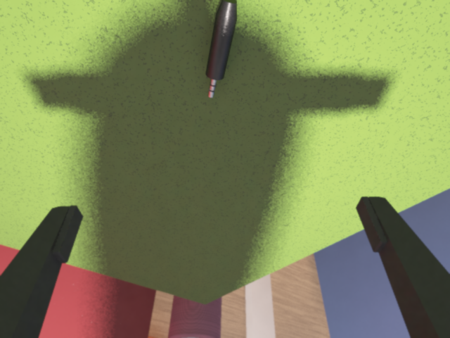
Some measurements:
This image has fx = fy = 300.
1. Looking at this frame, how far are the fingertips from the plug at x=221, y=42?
about 8.4 cm
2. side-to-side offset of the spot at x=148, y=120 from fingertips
left: 4.5 cm
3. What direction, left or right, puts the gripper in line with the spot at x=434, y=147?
right
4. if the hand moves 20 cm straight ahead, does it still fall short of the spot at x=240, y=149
no
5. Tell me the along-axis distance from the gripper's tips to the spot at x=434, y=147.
about 8.3 cm
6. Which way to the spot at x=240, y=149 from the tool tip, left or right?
right
